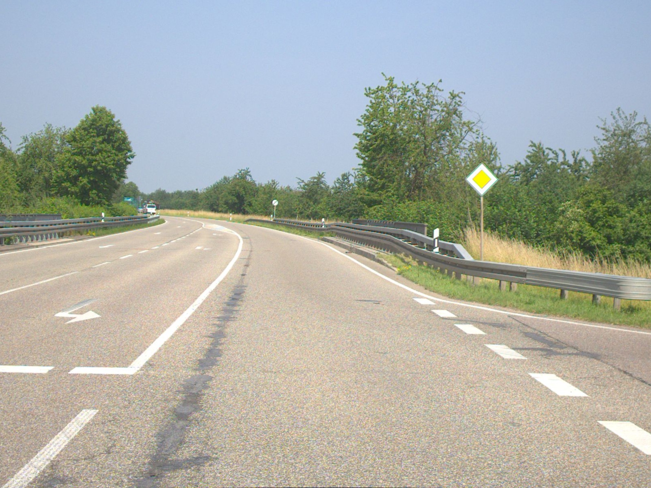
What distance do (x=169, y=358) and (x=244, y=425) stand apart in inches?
153

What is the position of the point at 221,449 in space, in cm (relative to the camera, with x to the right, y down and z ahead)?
(-64, 126, 860)

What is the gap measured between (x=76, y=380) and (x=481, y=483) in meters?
4.78

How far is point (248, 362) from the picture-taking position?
508 inches

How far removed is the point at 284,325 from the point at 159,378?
207 inches

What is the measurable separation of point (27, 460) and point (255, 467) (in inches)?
51.2

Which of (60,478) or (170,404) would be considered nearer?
(60,478)

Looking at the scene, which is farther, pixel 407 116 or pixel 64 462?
pixel 407 116

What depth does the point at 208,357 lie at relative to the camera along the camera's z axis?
13.2 m

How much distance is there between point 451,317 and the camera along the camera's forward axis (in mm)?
18477

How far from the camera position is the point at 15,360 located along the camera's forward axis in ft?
41.3

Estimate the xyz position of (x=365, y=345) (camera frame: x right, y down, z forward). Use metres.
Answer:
(0.42, 1.06, 14.68)

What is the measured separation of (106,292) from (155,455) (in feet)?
44.3

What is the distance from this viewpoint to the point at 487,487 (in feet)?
24.7

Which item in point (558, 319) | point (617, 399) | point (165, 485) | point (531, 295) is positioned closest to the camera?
point (165, 485)

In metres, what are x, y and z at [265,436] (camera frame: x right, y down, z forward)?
(-0.38, 1.22, 8.88)

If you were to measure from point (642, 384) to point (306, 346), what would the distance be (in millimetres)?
3727

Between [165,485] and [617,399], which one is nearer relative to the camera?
[165,485]

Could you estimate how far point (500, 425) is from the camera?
9.63 meters

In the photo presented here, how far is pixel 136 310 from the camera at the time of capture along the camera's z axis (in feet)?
60.6

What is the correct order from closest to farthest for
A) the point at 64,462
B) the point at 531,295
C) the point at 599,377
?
the point at 64,462 → the point at 599,377 → the point at 531,295

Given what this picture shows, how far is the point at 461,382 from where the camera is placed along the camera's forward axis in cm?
1178

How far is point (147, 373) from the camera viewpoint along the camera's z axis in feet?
39.3
